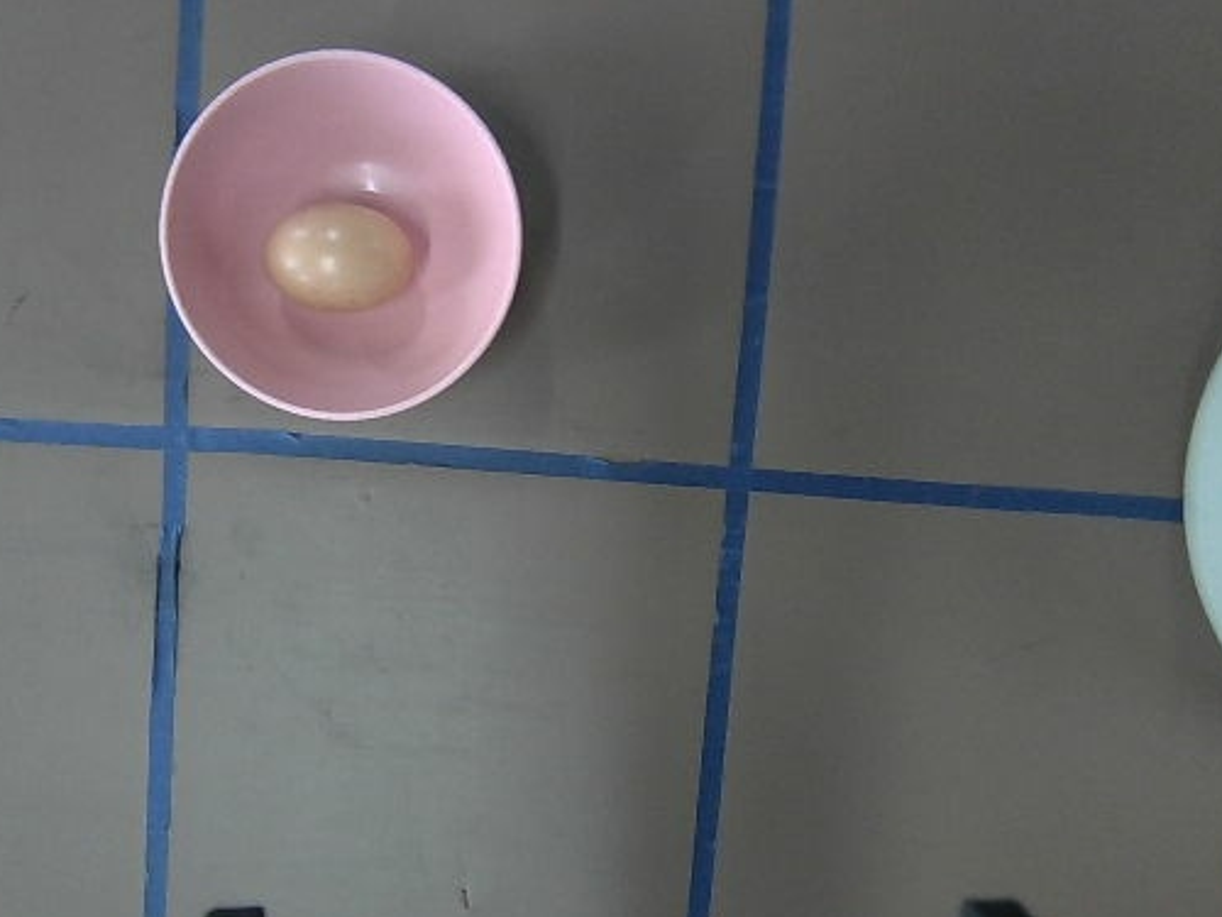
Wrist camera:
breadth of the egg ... 57 millimetres.
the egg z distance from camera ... 440 millimetres.
